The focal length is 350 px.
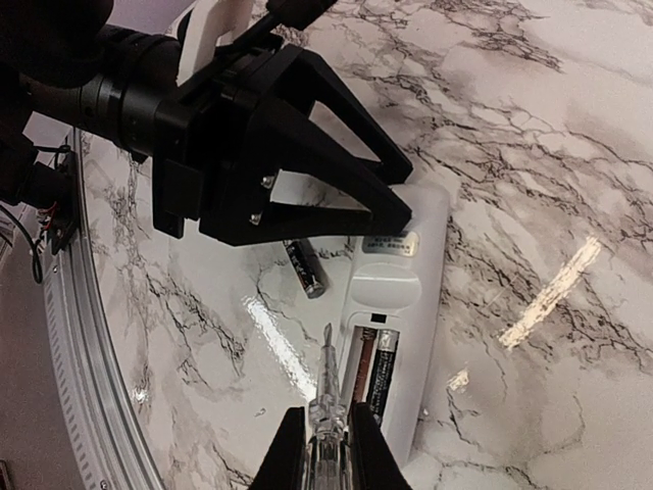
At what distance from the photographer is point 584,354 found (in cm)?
12.0

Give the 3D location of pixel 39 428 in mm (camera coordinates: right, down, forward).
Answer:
(-347, 230, 296)

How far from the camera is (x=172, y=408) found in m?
0.212

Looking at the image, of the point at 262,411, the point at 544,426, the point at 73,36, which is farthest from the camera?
the point at 262,411

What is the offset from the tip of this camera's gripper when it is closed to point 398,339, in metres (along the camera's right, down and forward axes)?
(0.032, -0.010, 0.051)

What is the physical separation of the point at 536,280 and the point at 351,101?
0.398 ft

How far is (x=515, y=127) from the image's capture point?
167 mm

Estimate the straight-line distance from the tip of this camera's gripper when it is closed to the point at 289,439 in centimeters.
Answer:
2.3

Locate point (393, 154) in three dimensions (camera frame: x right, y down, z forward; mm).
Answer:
(37, -44, 170)

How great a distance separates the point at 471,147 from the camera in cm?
17.6

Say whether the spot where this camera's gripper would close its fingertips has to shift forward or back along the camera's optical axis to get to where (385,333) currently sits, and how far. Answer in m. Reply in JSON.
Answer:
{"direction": "forward", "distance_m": 0.054}

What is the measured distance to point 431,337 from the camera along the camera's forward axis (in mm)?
148

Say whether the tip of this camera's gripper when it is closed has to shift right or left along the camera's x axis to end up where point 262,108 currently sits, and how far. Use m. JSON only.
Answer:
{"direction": "left", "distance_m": 0.021}

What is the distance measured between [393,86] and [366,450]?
8.38 inches

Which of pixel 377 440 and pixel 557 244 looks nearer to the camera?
pixel 377 440

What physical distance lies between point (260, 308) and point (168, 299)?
0.288 feet

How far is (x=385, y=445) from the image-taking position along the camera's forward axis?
70 millimetres

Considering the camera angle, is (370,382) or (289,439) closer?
(289,439)

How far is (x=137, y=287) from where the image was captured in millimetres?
270

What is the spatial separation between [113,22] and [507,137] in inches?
24.91

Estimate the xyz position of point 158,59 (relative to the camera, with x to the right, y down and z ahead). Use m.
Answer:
(-0.067, -0.076, 0.124)

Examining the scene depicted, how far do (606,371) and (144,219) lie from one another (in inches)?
13.77

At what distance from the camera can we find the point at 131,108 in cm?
12.6

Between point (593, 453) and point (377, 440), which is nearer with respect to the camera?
point (377, 440)

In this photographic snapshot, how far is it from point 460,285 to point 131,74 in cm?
17.6

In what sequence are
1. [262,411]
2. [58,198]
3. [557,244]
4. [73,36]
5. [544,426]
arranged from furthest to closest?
[58,198]
[262,411]
[557,244]
[544,426]
[73,36]

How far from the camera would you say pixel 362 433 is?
7.5cm
